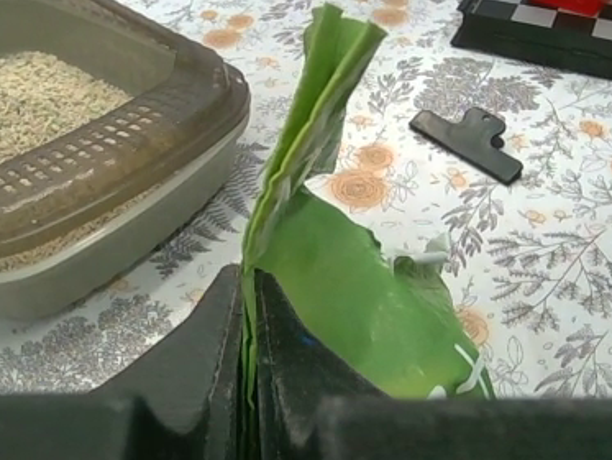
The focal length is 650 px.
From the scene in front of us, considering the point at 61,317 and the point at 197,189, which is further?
the point at 197,189

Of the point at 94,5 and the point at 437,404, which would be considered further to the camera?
the point at 94,5

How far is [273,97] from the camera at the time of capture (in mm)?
584

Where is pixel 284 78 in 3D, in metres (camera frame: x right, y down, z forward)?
(-0.021, -0.144, 0.607)

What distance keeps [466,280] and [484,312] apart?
0.028 metres

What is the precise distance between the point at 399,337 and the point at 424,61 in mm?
505

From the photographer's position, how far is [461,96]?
0.587m

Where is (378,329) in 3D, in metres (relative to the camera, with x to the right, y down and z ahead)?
(0.018, 0.025, 0.169)

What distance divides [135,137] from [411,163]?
0.224 m

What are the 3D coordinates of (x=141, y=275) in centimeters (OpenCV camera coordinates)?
(-11.2, 3.1, 43.4)

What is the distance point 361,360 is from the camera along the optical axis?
0.530 ft

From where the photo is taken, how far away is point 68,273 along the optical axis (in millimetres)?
376

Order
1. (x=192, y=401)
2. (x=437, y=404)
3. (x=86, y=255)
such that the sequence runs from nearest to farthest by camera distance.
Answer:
(x=437, y=404) → (x=192, y=401) → (x=86, y=255)

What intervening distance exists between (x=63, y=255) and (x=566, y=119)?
0.430 metres

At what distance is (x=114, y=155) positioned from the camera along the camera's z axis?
0.396 metres

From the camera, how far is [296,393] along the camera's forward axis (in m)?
0.077

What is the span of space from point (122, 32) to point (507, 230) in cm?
34.8

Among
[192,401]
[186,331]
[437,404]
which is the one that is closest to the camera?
[437,404]

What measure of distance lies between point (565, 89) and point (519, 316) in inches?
10.80

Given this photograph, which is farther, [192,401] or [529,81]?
[529,81]

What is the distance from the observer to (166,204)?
1.364 feet

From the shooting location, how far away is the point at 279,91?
1.945 feet

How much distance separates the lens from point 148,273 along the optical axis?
0.435 m
